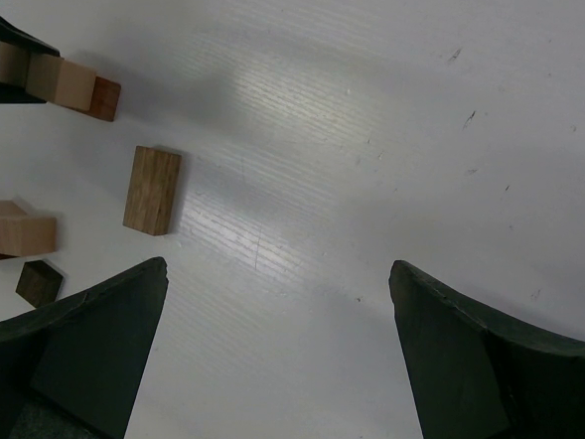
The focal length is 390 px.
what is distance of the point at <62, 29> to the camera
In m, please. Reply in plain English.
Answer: The depth is 0.308 metres.
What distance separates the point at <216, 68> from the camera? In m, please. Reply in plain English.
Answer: Approximately 0.264 metres.
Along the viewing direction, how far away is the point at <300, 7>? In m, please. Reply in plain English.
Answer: It's roughly 0.242 metres from the lens.
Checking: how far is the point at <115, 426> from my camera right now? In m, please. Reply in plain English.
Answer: Close to 0.108 metres.
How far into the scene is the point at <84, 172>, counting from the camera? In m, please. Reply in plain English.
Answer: Around 0.309 metres.
